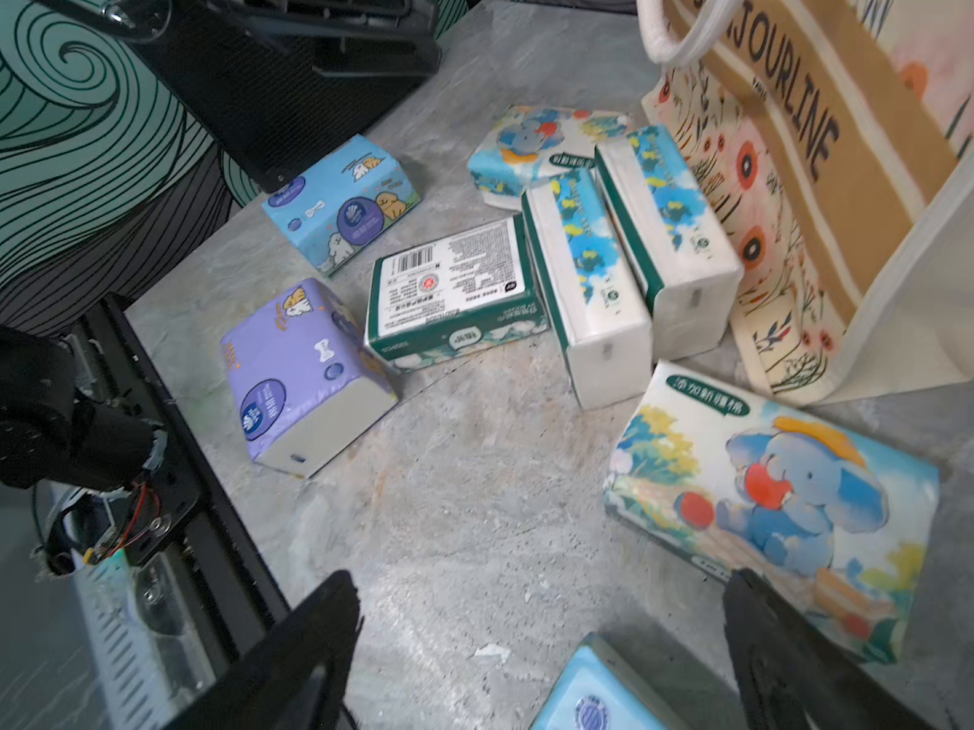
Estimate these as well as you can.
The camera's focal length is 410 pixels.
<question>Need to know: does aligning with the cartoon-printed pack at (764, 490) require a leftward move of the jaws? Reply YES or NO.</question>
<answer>NO.</answer>
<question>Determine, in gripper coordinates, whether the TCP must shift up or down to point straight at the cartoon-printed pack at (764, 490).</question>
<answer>Down.</answer>
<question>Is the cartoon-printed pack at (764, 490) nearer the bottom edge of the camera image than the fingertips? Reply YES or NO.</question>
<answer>NO.</answer>
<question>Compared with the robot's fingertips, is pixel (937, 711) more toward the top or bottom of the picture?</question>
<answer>Bottom.</answer>
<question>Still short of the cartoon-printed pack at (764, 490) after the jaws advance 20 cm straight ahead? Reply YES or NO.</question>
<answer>NO.</answer>
